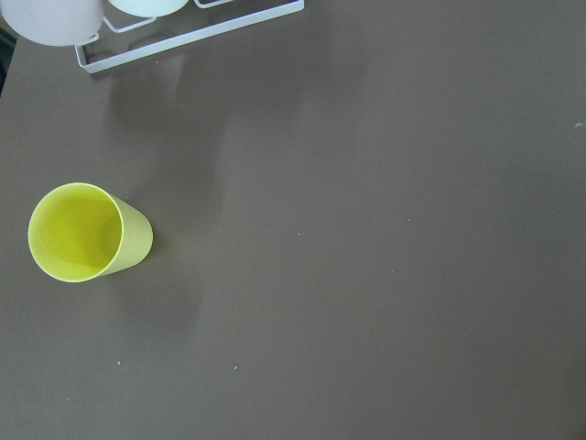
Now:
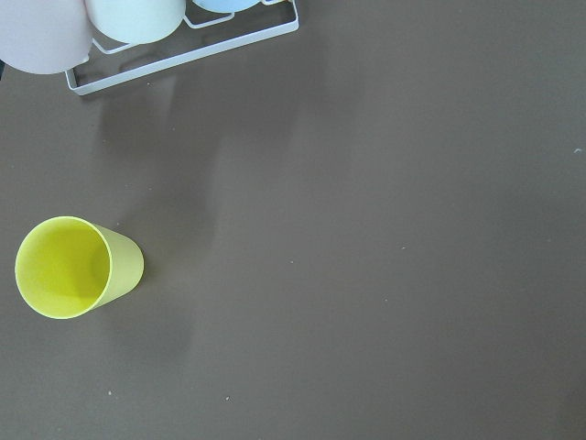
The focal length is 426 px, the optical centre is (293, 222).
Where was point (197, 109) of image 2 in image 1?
[205, 86]
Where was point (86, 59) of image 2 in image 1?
[96, 37]
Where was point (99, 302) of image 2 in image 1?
[110, 268]
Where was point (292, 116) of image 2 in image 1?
[298, 93]
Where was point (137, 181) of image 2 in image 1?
[146, 157]
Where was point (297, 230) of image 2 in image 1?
[302, 204]
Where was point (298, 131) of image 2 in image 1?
[304, 107]
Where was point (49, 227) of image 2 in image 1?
[64, 194]
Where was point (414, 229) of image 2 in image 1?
[417, 203]
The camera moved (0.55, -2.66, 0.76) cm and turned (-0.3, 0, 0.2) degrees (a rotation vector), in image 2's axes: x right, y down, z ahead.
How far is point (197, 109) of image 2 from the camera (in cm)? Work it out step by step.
Same point in image 1: (205, 86)
Lens distortion: small
Without the rotation = (205, 86) rotated by (0.3, 0, -0.2) degrees = (204, 84)
Parallax in y = 84 - 109 = -25 px
Pixels from centre = 84 - 222 = -138 px
Depth = (focal length · move down - pixels from centre · move ahead) / parallax = (426 · (-2.66) - (-138) · 0.76) / (-25) = (-1133.16 - (-104.88)) / (-25) = -1028.28 / (-25) = 41.1 cm
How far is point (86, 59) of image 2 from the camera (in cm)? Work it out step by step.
Same point in image 1: (96, 37)
Lens distortion: small
Without the rotation = (96, 37) rotated by (0.3, 0, -0.2) degrees = (95, 35)
Parallax in y = 35 - 59 = -24 px
Pixels from centre = 35 - 222 = -187 px
Depth = (focal length · move down - pixels from centre · move ahead) / parallax = (426 · (-2.66) - (-187) · 0.76) / (-24) = (-1133.16 - (-142.12)) / (-24) = -991.04 / (-24) = 41.3 cm
